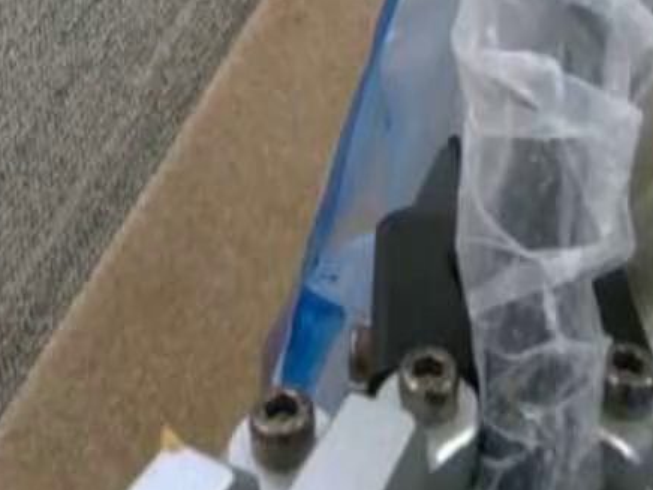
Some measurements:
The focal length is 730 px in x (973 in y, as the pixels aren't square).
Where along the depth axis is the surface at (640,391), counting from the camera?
I'd say 96 mm.
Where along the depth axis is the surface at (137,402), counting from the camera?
I'd say 426 mm.
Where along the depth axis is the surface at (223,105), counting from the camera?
I'd say 501 mm.
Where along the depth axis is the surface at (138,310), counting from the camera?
I'd say 445 mm.
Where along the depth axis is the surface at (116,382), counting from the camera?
I'd say 428 mm.
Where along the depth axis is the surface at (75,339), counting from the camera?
I'd say 435 mm.
